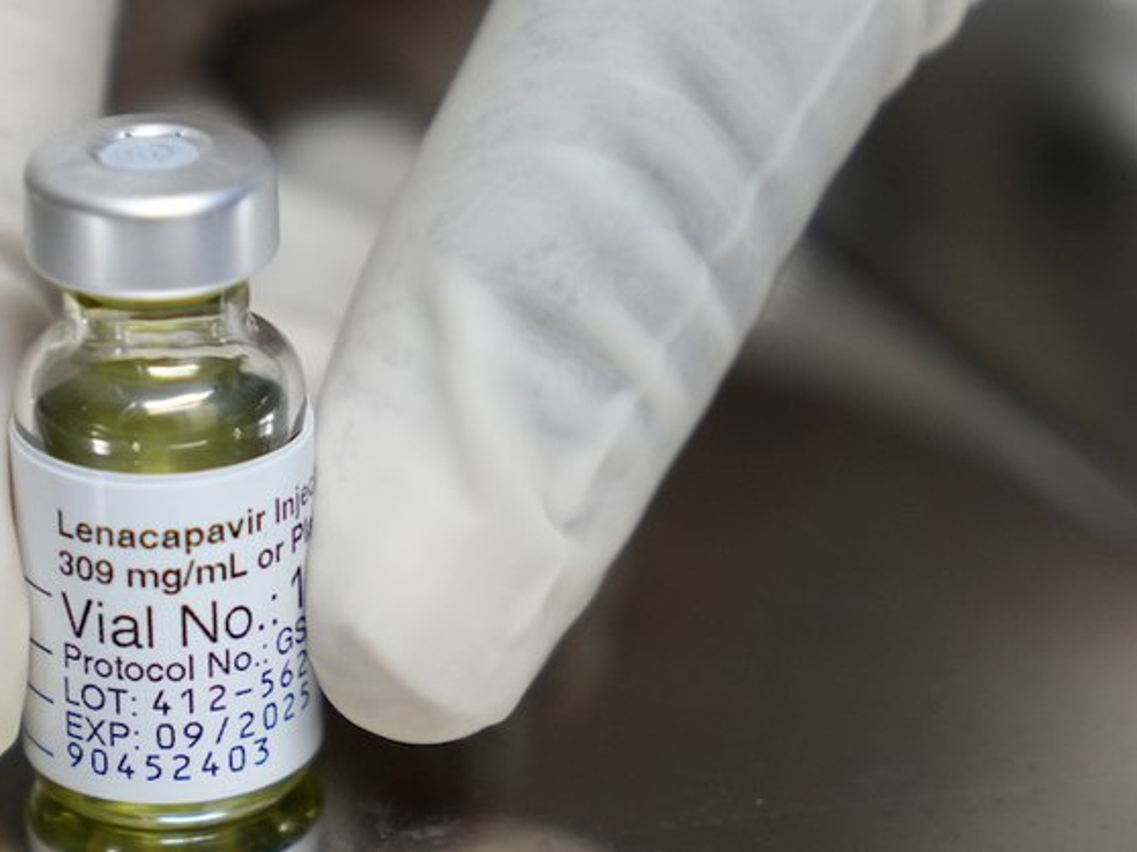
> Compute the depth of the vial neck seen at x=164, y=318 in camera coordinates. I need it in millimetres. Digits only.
217
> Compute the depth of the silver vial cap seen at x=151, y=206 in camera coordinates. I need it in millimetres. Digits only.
209
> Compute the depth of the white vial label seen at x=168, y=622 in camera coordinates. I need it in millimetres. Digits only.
218
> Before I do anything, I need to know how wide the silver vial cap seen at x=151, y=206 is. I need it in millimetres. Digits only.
13
